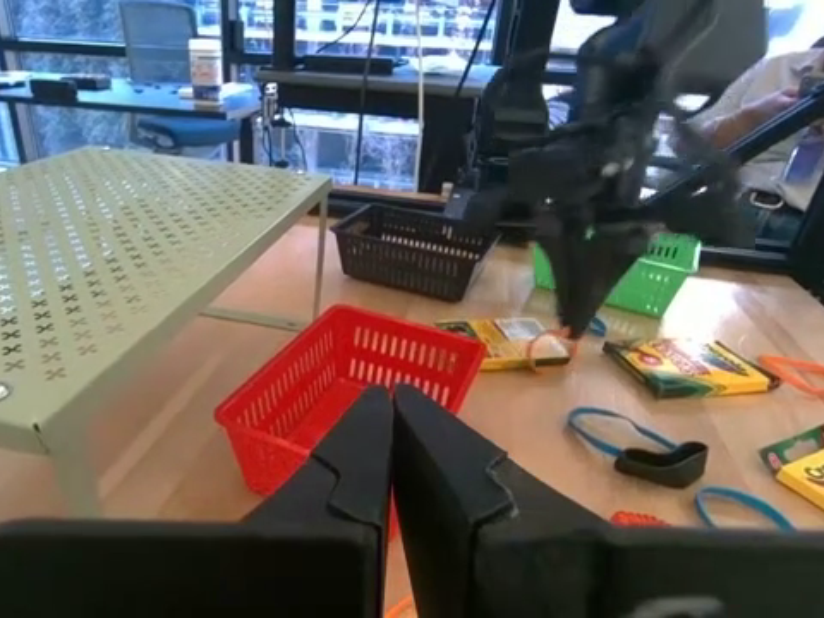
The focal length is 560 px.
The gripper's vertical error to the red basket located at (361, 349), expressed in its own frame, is 10.6 cm down.
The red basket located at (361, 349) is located 29.5 cm from the end effector's fingertips.
